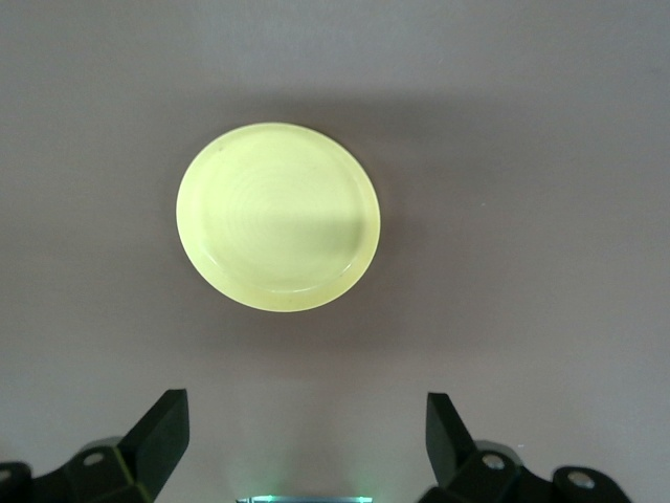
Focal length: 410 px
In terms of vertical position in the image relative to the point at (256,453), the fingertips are further up.
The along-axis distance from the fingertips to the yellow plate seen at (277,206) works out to 0.23 metres.
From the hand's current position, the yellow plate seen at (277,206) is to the left.
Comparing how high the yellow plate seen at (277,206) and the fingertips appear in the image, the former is higher.
